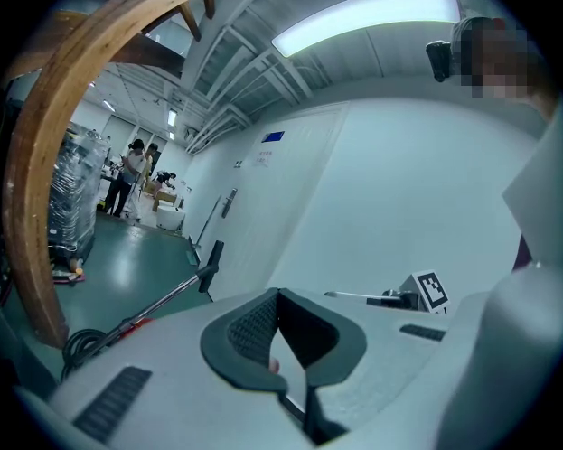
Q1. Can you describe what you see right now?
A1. A dark gripper is in front of a pale wall and a white door, with a curved wooden beam on the left and people standing further back in a workshop-like room.

Q2. i need the depth for pixel 280,138
Report lengths in inches.
A2. 47.2 inches.

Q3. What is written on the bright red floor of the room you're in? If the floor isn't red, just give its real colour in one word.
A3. Green

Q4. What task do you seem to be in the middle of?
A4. Unclear; the gripper isn't clearly handling anything

Q5. Has pixel 337,285 got more than 50 inches of space between it and the camera? Write 1 for yes and 0 for no.
A5. 0

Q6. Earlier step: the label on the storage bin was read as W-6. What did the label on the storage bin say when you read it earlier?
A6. It said W-6

